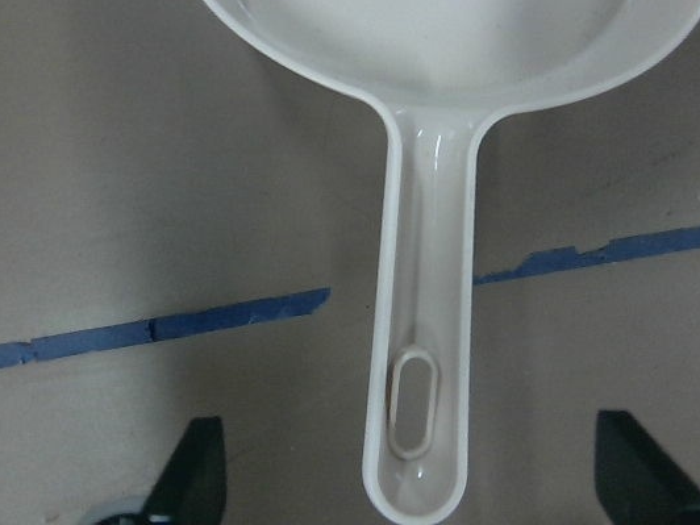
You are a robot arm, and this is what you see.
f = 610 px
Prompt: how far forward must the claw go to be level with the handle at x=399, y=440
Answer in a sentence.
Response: Projected onto the approach axis, the distance from the fingertips to the handle at x=399, y=440 comes to 3.1 cm.

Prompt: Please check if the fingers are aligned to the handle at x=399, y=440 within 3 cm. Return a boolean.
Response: true

